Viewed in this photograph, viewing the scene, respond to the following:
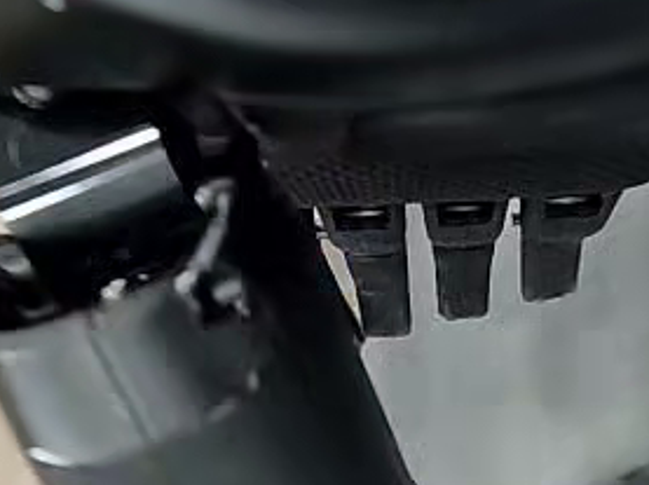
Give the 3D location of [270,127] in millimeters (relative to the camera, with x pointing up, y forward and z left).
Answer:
(9, 60, 4)

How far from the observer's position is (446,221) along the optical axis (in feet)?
0.39

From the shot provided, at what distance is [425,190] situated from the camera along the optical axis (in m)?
0.07

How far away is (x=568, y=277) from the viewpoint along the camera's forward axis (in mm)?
147

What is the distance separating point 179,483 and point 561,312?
61.2cm

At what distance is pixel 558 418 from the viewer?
2.060ft

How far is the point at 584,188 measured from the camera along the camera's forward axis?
0.07m

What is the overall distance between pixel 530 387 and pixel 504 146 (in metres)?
0.62

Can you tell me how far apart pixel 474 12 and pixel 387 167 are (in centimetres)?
2.1

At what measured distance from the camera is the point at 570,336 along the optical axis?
0.62m

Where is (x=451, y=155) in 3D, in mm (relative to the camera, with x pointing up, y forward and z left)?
(7, 64, -11)

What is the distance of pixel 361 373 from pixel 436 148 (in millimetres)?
25

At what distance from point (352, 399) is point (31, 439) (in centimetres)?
2.9

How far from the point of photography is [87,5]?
0.05 meters

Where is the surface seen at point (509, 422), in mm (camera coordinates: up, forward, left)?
(-171, 650, -178)

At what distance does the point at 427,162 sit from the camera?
0.07 meters

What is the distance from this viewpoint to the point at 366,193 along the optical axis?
0.07 m
